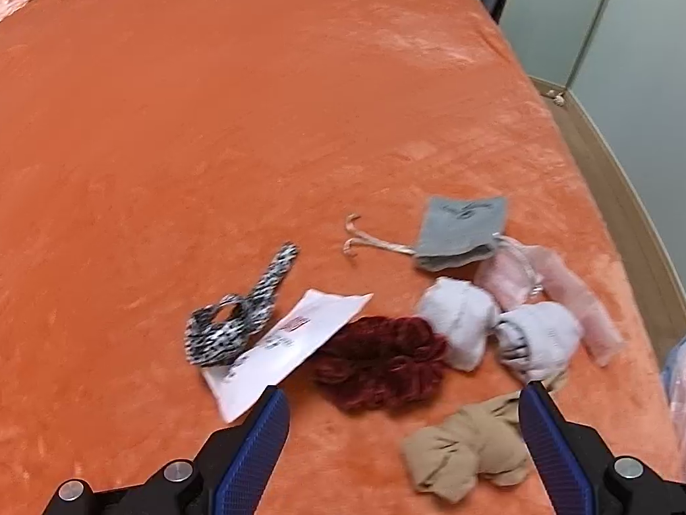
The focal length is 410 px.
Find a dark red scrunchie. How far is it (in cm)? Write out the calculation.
Pixel: (383, 362)
Opposite edges: (313, 368), (443, 356)
Apparent size = √((443 − 313)² + (368 − 356)²) = 131 px
Real size ≈ 8.0 cm
Distance = focal length × real size / apparent size = 410 × 8.0 / 131 = 25.0 cm
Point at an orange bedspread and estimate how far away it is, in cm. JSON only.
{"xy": [105, 165], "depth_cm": 30.8}
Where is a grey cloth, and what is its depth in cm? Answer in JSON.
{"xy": [460, 231], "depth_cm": 33.6}
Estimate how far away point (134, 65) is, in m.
0.425
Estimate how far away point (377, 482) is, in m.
0.220
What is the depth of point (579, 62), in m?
1.760
